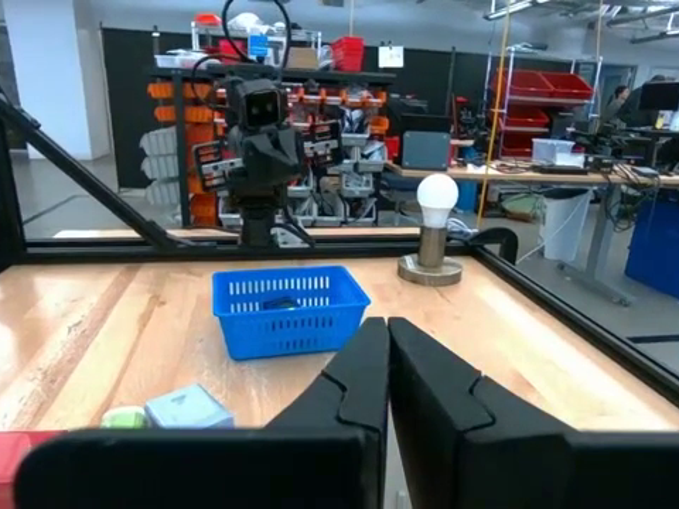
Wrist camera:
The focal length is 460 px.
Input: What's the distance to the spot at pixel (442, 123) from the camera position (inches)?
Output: approx. 88.8 in
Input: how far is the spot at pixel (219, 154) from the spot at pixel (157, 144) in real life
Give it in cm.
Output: approx. 218.2 cm
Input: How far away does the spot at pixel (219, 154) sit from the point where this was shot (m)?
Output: approx. 0.549 m
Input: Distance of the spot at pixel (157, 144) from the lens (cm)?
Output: approx. 250.3 cm
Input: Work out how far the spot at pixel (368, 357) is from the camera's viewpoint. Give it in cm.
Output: approx. 8.1 cm
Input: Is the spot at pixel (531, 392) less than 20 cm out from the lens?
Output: no
